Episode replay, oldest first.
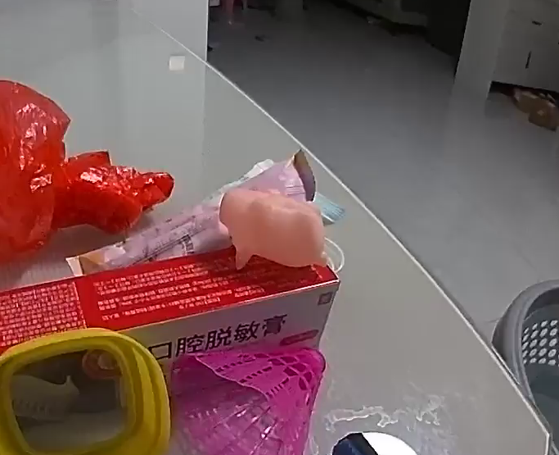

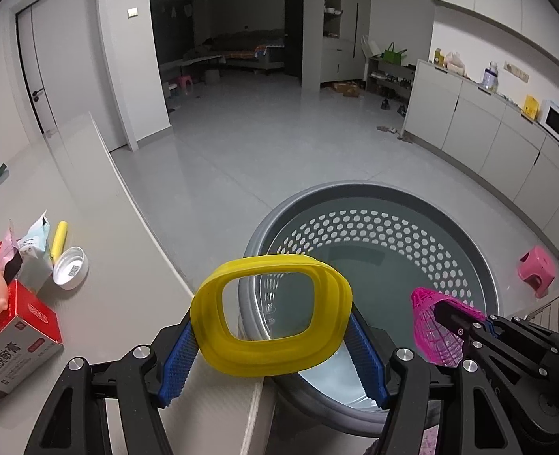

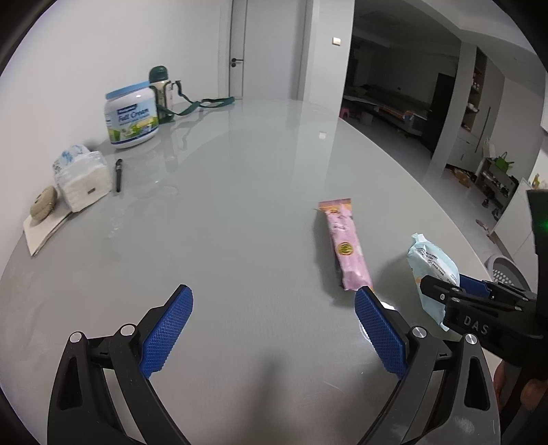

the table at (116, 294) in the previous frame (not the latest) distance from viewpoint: 15 centimeters.
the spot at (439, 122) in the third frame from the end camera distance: 273 centimeters.
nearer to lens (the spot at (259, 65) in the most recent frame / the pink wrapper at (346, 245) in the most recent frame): The pink wrapper at (346, 245) in the most recent frame.
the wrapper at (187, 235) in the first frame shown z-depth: 24 centimeters.
